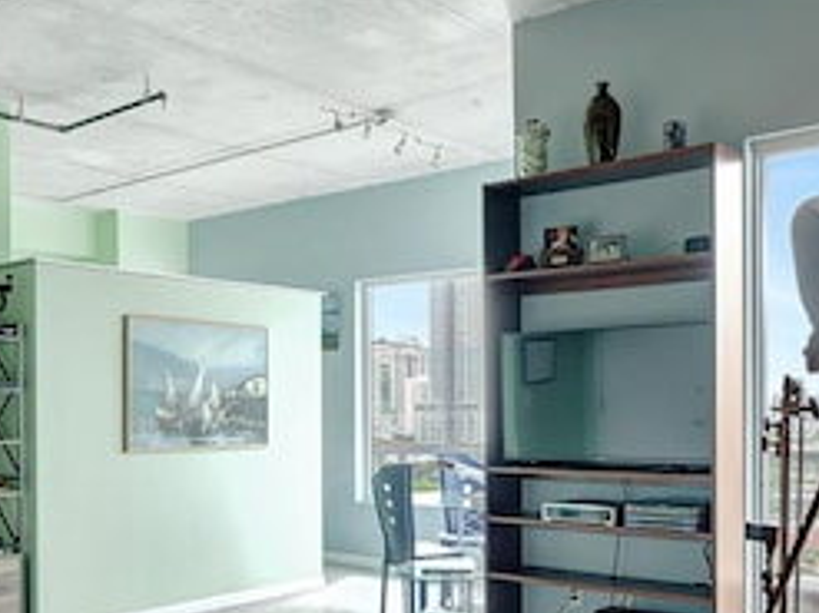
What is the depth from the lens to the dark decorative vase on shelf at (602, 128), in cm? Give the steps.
Opposite edges: (603, 79), (602, 164)
True size across the view ≈ 35.3 cm
Size in pixels = √((603 - 602)² + (164 - 79)²) = 85 px
Focal length ≈ 1040 px
Depth = focal length · true size / size in pixels = 1040 · 35.3 / 85 = 431.9 cm
